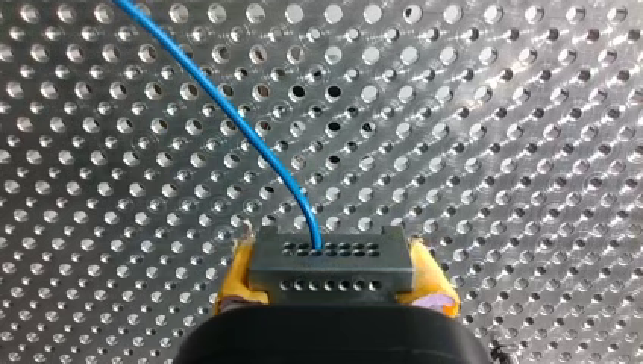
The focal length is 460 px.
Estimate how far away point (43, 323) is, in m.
0.33
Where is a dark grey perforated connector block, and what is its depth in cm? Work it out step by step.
Position in the image: (355, 272)
Endpoints: (250, 266), (411, 266)
Size in pixels = 411 − 250 = 161 px
Real size ≈ 3.9 cm
Distance = focal length × real size ÷ size in pixels = 460 × 3.9 ÷ 161 = 11.1 cm
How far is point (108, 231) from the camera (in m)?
0.30
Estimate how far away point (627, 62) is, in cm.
23.6
